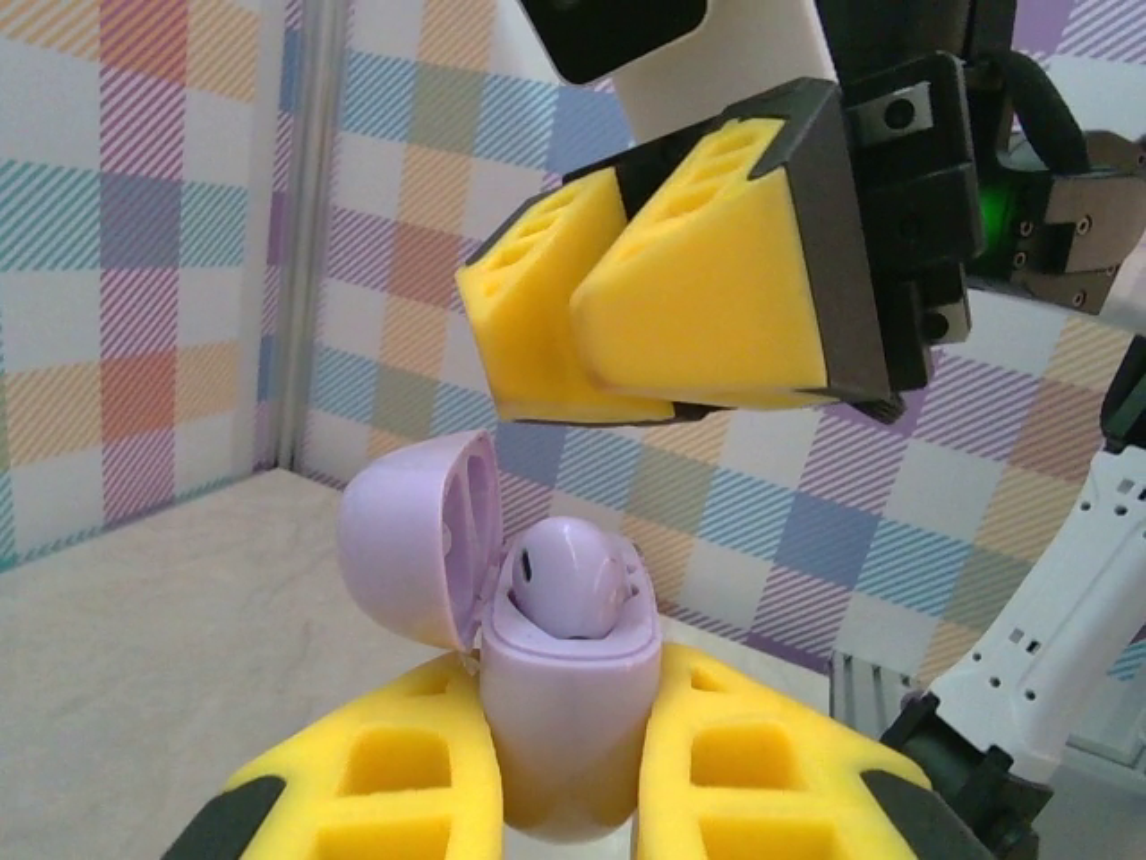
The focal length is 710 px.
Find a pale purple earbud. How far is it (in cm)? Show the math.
Pixel: (570, 586)
Edge pixels: (563, 516), (576, 637)
Size in pixels = √((576 - 563)² + (637 - 516)²) = 122 px
Real size ≈ 1.3 cm
Depth = focal length · real size / size in pixels = 710 · 1.3 / 122 = 7.6 cm
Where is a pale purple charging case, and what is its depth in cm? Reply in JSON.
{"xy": [566, 703], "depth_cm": 6.9}
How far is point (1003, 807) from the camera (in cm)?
38.6
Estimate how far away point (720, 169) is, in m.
0.118
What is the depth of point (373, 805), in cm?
5.7
